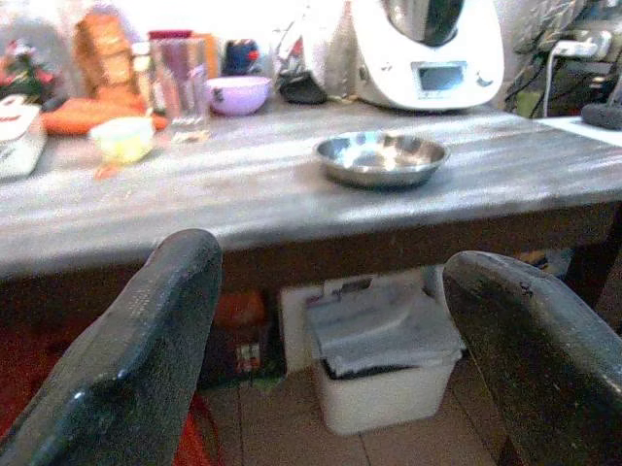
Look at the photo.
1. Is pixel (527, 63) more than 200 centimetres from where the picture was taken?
no
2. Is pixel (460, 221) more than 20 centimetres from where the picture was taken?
yes
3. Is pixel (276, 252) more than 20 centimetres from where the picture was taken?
yes
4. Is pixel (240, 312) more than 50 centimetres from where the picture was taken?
yes
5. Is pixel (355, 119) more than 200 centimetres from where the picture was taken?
no
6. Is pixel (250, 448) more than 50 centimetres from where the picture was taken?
yes
